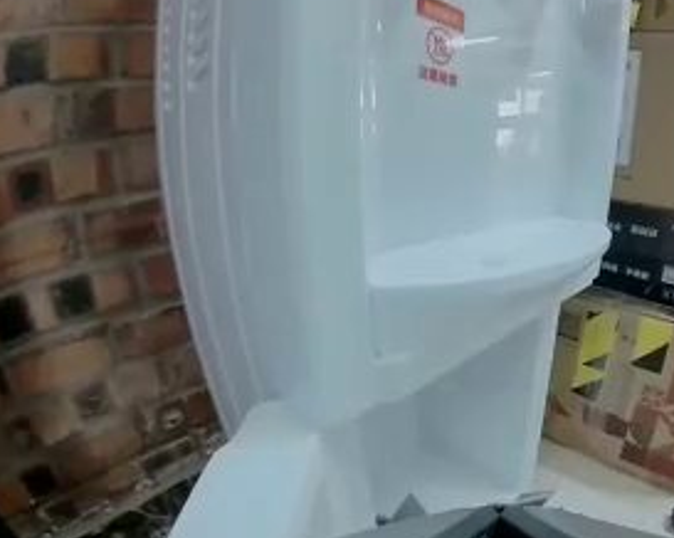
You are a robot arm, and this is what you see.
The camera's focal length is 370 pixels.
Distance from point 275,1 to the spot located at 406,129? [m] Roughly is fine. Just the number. 0.10
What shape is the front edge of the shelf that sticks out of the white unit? Curved, like an arc
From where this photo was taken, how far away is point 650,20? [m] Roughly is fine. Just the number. 0.34
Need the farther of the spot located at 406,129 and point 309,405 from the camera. spot located at 406,129
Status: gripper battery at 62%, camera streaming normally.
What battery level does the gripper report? The gripper reports a battery level of 62%.
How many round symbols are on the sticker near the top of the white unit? One
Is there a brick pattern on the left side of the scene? Yes, there is a brick pattern on the left.
